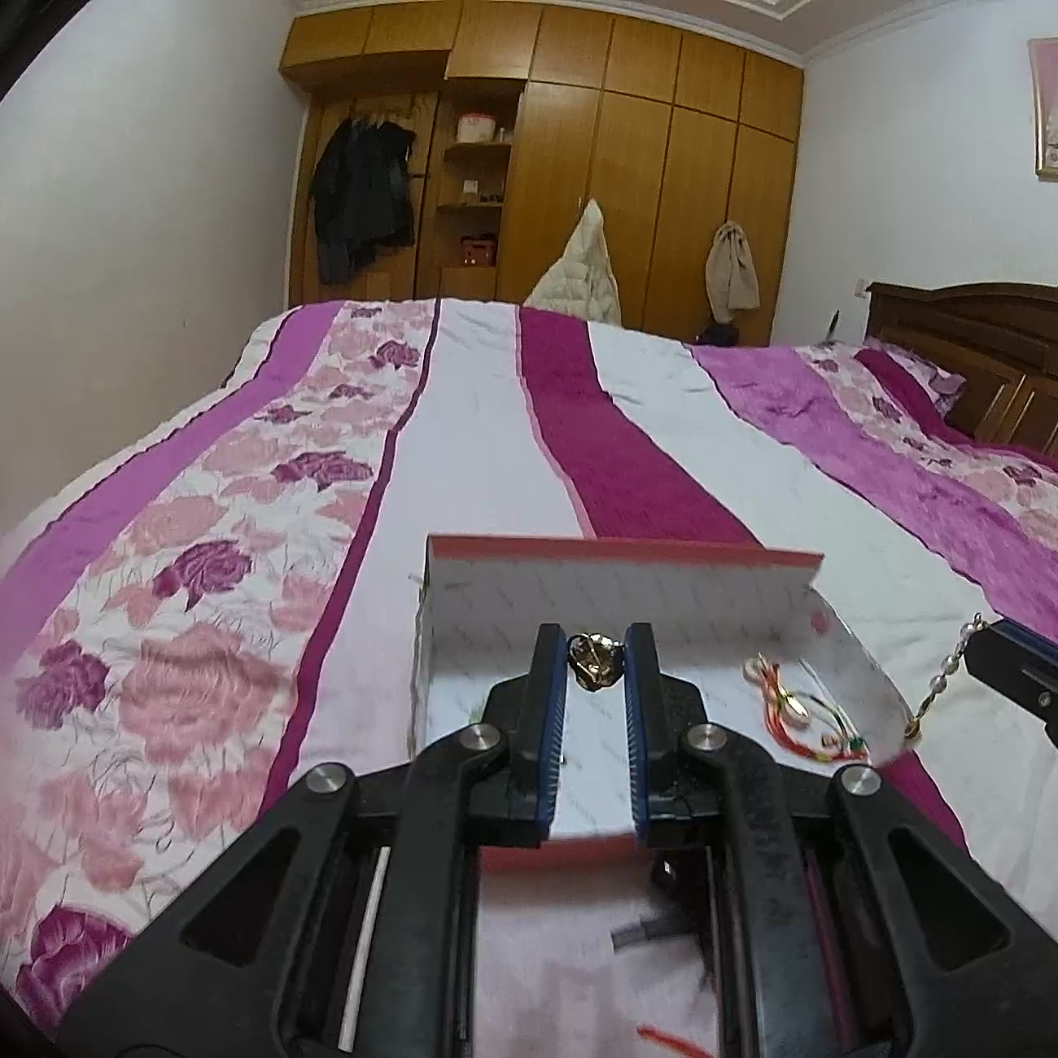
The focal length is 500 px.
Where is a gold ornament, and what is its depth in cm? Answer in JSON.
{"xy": [594, 662], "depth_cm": 11.8}
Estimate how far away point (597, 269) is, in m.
2.31
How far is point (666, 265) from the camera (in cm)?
242.7
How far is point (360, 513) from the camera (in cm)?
43.3
